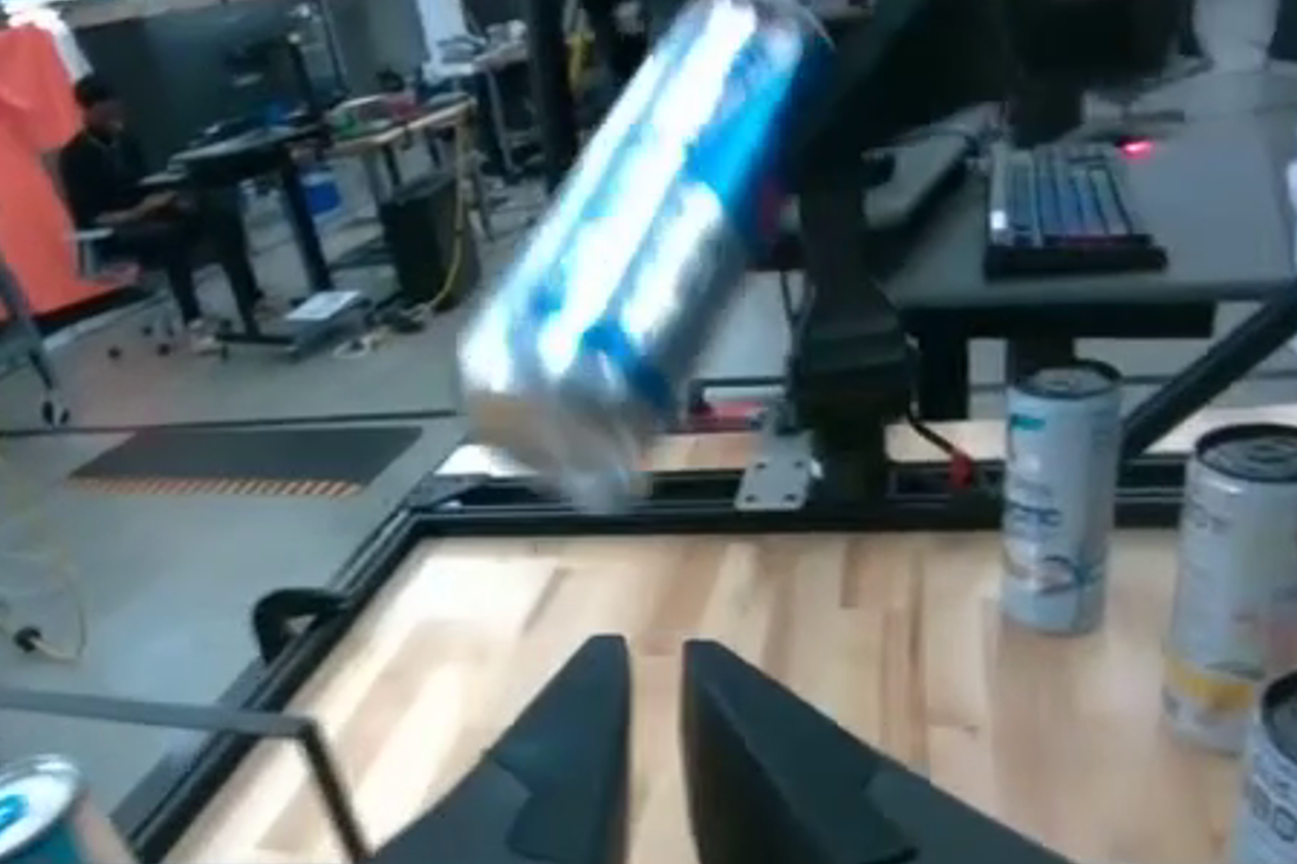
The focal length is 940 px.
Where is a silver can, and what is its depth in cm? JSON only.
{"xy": [1263, 489], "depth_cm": 39.0}
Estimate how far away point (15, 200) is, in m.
4.597
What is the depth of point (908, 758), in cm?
49.5
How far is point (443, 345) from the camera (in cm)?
415.0
